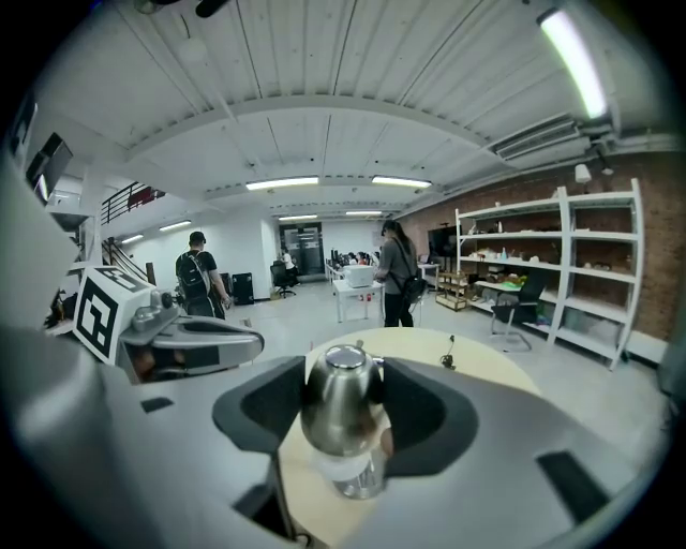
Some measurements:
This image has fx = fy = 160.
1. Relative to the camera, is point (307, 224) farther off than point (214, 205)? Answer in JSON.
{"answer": true}
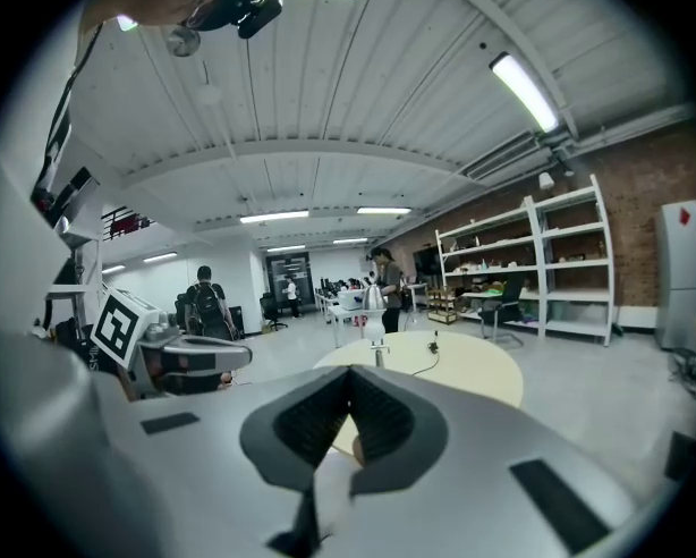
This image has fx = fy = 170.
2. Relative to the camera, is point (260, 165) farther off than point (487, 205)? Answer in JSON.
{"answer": false}
